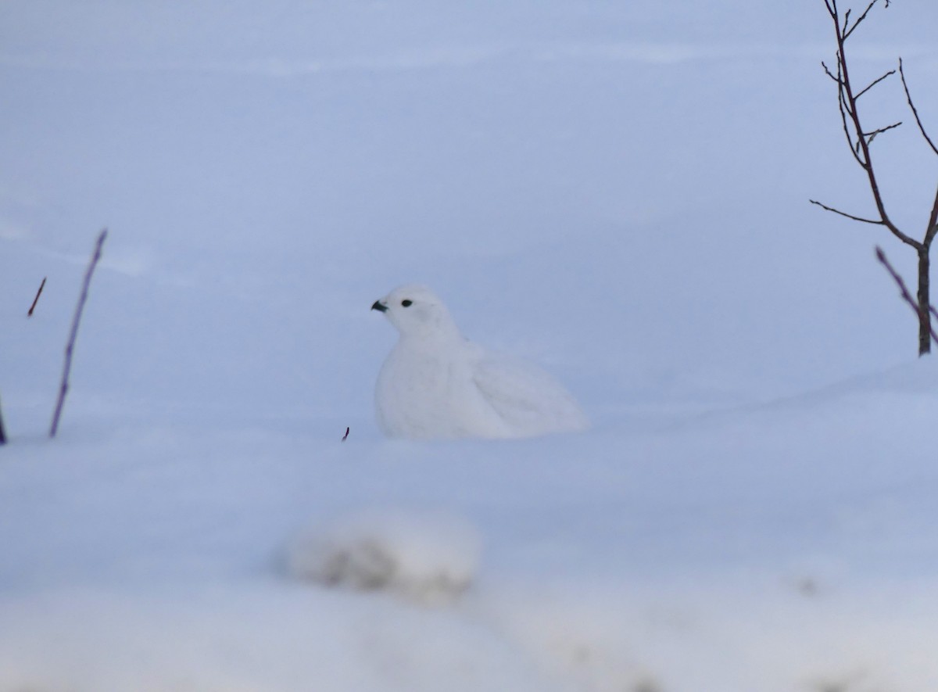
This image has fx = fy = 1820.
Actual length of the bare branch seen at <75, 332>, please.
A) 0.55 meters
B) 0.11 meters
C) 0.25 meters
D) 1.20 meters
C
